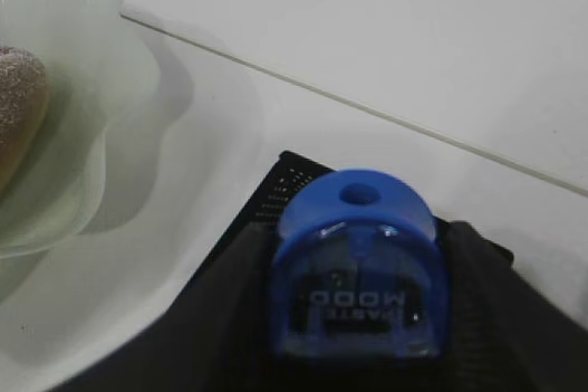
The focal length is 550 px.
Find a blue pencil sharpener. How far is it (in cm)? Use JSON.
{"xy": [360, 281], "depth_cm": 9.9}
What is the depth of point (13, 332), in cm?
24.0
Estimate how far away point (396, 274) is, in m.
0.099
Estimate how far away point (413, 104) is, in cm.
31.5
